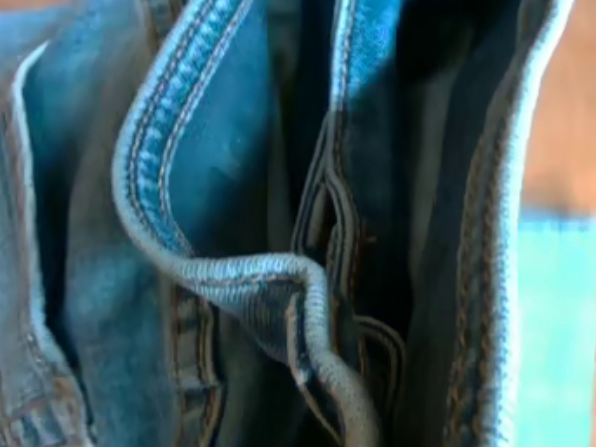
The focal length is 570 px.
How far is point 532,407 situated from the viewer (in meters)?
0.34

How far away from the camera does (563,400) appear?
1.148 ft

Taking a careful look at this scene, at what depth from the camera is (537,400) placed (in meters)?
0.34

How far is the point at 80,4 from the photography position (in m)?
0.27

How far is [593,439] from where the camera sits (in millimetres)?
360

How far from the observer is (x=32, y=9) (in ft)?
0.88

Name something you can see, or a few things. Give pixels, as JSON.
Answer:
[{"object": "jeans", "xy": [197, 145]}]

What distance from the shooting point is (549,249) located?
34.1 centimetres
